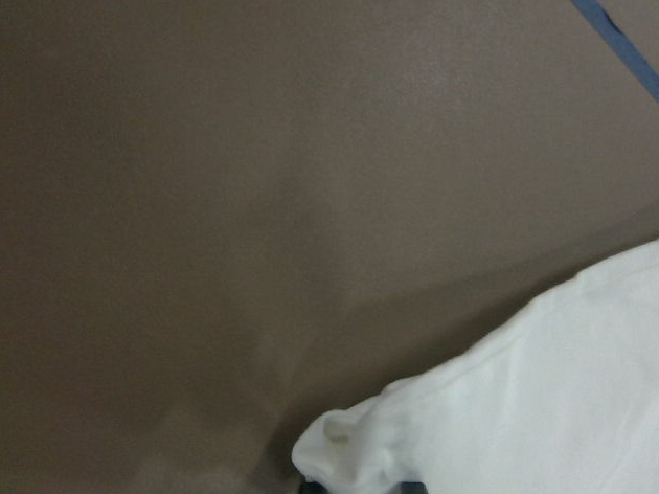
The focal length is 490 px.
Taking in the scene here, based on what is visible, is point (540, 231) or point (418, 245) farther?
point (540, 231)

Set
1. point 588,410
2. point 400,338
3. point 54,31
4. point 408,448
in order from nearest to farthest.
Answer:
1. point 54,31
2. point 408,448
3. point 400,338
4. point 588,410

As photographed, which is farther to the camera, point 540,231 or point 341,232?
point 540,231

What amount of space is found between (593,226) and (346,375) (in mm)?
128

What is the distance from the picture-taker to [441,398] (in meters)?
0.159

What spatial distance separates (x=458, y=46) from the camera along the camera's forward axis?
17.3 centimetres

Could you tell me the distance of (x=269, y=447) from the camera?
15.6 centimetres

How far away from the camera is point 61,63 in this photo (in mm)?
123

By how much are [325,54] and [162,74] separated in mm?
50

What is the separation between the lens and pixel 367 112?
0.161 metres

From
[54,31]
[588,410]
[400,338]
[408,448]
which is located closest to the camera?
[54,31]

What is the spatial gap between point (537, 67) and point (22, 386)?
0.662 feet

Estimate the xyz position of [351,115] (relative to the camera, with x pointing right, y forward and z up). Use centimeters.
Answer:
(0.7, 15.9, 4.3)

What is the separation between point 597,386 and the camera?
0.644 ft

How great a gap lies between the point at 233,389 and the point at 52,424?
49 millimetres

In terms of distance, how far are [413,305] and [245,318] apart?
0.202ft

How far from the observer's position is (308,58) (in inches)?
5.92

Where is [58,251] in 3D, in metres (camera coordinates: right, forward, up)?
(-0.071, 0.127, -0.001)

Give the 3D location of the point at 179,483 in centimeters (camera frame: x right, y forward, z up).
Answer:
(-4.5, 14.5, -7.0)

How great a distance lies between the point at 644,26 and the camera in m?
0.214

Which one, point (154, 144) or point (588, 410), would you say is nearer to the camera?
point (154, 144)

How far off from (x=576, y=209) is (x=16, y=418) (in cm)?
21.1

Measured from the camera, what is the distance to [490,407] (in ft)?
0.560
